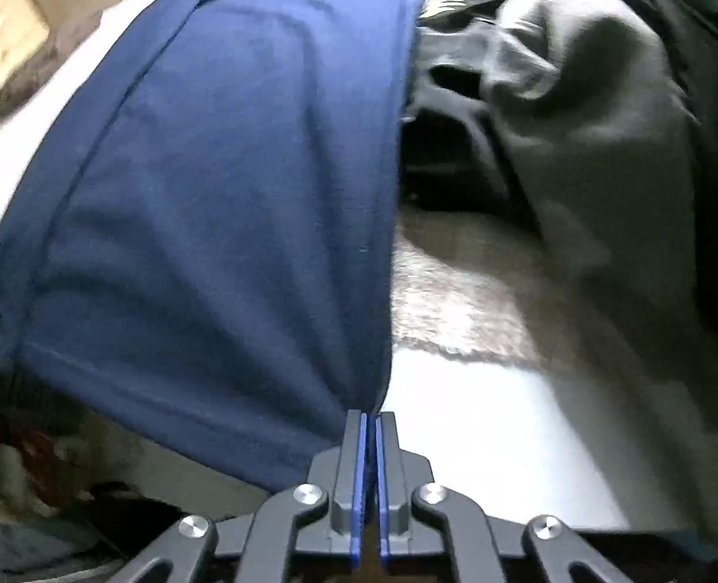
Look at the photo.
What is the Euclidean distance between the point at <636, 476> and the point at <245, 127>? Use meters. 0.233 m
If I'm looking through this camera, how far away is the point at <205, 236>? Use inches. 5.4 in
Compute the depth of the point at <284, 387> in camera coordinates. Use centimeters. 12.1 cm
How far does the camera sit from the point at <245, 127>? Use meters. 0.153 m
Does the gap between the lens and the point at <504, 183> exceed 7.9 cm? Yes
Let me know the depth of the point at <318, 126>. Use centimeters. 15.0 cm
